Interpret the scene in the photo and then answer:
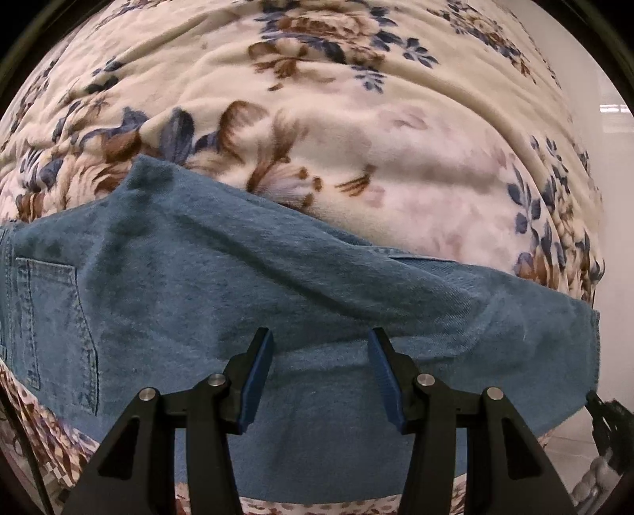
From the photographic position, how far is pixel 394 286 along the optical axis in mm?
128

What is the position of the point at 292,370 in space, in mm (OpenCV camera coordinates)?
(-16, 60, 135)

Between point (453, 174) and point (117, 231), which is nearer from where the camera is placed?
point (117, 231)

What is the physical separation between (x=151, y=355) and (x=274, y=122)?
0.18 meters

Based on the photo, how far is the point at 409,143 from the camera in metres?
0.16

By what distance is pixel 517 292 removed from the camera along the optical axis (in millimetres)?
152

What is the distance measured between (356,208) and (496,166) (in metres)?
0.15

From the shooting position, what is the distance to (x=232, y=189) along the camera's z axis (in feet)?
0.45

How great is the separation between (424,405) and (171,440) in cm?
8.8

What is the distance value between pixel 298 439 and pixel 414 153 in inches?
8.59

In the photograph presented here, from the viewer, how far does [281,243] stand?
0.416 feet

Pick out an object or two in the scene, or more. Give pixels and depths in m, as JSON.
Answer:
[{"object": "pants", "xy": [238, 277], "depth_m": 0.133}, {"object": "blanket", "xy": [357, 119], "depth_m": 0.154}]

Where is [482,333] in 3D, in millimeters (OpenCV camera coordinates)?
(111, 43, 136)

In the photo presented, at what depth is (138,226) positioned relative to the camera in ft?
0.42

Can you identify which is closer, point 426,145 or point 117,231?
point 117,231

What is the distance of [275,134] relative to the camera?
15.0cm

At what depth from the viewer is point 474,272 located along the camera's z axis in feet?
0.48
